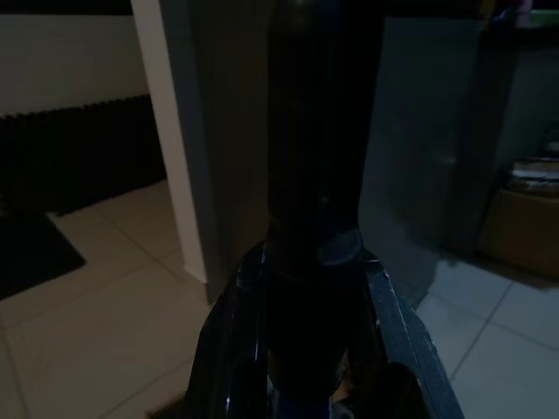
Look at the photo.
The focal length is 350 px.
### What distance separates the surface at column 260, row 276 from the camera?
Roughly 7.2 cm

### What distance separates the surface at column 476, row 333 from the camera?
Roughly 103.3 cm

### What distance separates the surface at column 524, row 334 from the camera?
Roughly 102.1 cm

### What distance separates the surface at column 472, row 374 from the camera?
Roughly 91.1 cm

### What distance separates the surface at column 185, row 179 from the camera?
Roughly 102.9 cm

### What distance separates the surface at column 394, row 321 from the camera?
Roughly 6.9 cm

